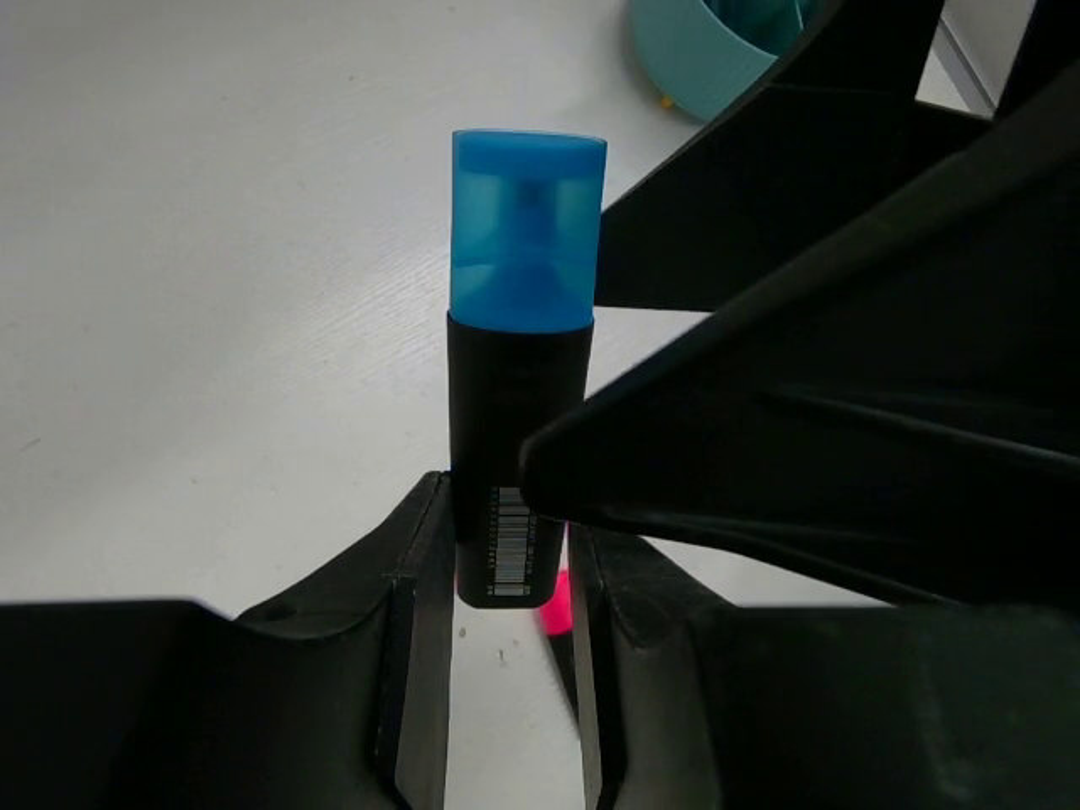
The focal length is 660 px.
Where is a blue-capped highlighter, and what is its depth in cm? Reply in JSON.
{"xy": [527, 186], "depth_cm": 10.8}
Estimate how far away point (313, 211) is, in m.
0.395
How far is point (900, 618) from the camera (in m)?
0.034
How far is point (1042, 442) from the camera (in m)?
0.075
